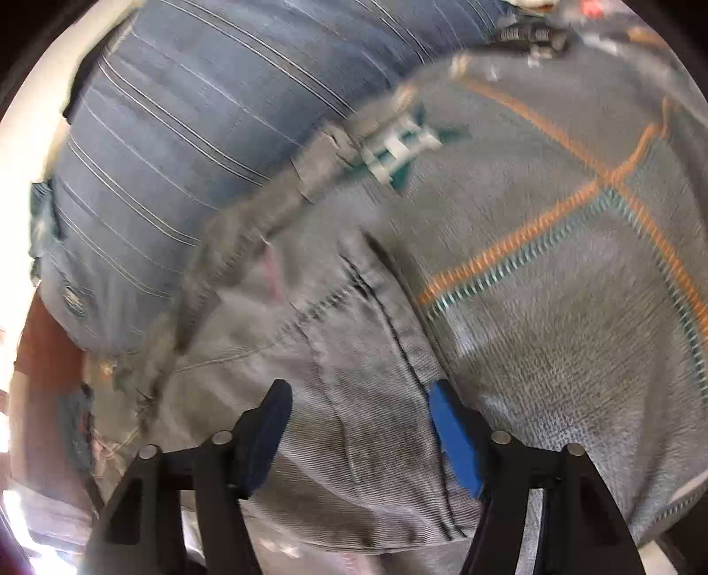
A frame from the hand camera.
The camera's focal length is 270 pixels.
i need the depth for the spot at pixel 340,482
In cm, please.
12.2
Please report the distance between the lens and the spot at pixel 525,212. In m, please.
0.111
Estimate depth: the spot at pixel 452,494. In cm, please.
9.1
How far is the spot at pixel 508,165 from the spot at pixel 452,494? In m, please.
0.170
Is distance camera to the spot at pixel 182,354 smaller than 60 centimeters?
yes
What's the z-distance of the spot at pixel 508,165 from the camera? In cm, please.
12.2
